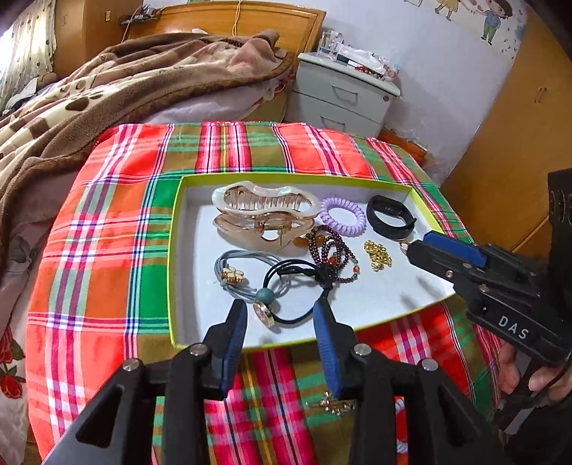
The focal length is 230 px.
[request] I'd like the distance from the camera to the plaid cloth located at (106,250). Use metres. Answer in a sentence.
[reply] Along the camera's viewing axis, the plaid cloth located at (106,250) is 0.158 m out.
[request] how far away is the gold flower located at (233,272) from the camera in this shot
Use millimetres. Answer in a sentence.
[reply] From the lens, the gold flower located at (233,272) is about 163 mm away.
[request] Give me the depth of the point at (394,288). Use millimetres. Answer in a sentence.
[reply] The camera sees the point at (394,288) at a depth of 200 mm.
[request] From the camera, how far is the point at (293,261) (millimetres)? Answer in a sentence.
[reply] The camera sees the point at (293,261) at a depth of 176 mm.
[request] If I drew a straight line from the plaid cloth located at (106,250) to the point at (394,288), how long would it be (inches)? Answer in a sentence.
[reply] The plaid cloth located at (106,250) and the point at (394,288) are 10.6 in apart.
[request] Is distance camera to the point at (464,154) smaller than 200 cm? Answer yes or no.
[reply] Yes
